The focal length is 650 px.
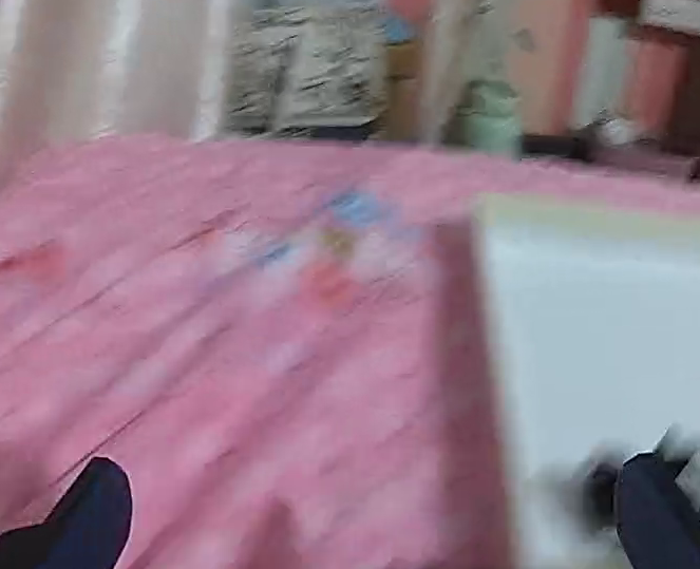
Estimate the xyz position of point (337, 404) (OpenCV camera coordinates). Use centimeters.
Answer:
(-0.5, 4.8, 26.1)

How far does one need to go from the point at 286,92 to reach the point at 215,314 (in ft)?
1.523

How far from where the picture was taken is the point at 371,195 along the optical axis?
381 millimetres

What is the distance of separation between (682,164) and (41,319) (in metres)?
1.105

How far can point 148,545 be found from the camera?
0.644 feet

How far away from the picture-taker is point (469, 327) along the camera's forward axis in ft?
1.018

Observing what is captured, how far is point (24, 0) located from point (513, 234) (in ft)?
1.173

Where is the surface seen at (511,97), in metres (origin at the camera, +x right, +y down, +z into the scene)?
(0.284, -0.331, 1.098)

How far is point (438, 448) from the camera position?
0.252 m

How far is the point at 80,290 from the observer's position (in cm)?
30.1

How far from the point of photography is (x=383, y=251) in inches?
13.86

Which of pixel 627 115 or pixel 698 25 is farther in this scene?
pixel 627 115

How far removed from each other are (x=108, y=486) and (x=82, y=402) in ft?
0.518

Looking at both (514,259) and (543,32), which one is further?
(543,32)

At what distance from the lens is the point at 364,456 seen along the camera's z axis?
0.245 m

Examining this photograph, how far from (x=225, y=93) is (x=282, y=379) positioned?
1.329ft

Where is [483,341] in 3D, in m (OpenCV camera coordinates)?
(0.063, 0.027, 0.303)

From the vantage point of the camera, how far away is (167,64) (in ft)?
1.794

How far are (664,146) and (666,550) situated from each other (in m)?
1.208

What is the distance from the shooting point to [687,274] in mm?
358

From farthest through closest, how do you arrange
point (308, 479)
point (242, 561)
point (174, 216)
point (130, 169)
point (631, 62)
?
point (631, 62) → point (130, 169) → point (174, 216) → point (308, 479) → point (242, 561)

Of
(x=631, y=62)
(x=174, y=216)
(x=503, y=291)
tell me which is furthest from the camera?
(x=631, y=62)
